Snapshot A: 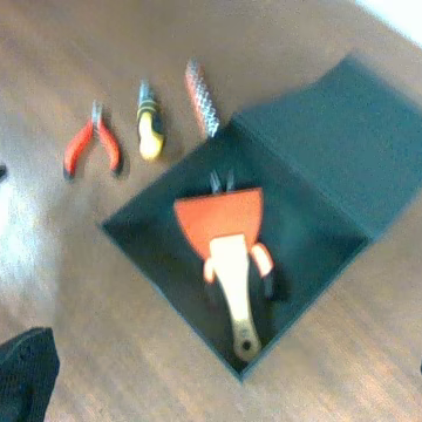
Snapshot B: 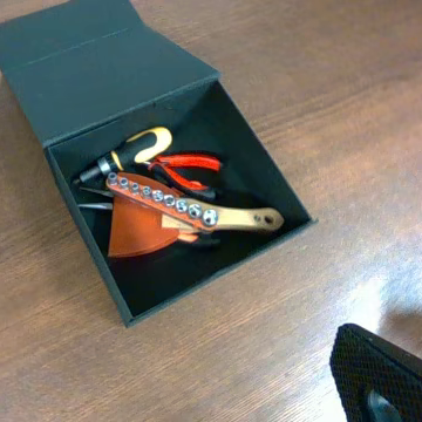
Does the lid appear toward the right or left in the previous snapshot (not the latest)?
right
